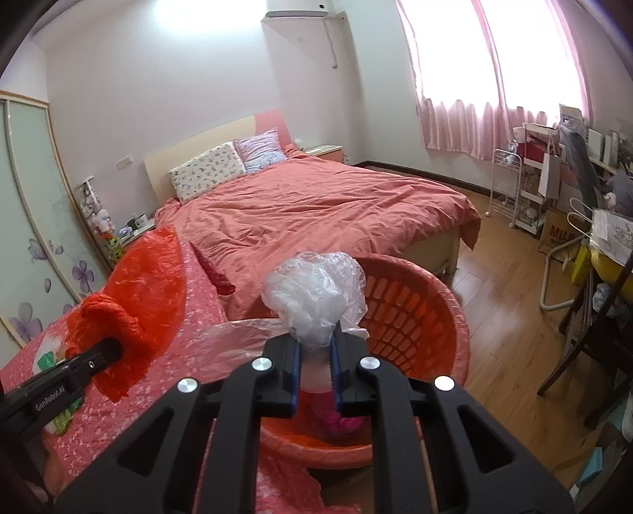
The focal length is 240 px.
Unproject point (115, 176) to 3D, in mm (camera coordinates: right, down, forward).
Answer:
(-1963, -811, 1690)

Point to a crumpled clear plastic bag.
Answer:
[315, 295]

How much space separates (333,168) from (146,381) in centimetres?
170.3

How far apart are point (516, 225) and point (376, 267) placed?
1.84m

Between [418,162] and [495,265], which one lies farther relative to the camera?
[418,162]

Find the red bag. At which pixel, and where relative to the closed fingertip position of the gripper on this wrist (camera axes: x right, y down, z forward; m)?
(139,293), offset (-0.139, -0.010, 0.024)

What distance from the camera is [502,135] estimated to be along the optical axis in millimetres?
1357

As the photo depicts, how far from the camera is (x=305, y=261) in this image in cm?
11.9

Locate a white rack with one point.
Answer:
(514, 190)

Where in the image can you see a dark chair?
[594, 344]

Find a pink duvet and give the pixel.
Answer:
[317, 206]

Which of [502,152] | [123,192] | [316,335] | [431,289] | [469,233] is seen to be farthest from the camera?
[123,192]

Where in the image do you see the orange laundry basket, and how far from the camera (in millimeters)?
(412, 308), 323 millimeters

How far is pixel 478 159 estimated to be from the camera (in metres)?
1.69

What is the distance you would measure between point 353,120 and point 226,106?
1.62m

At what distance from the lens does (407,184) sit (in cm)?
112.4

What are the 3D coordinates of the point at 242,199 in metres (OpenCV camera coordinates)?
(-0.496, -0.412, 1.581)

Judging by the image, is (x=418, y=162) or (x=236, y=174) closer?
(x=236, y=174)

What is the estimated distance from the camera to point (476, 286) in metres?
1.11

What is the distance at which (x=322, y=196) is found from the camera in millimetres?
1264

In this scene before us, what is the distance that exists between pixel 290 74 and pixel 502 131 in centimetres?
222.7

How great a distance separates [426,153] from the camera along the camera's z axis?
2269 millimetres

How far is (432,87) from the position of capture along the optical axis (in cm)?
170.8
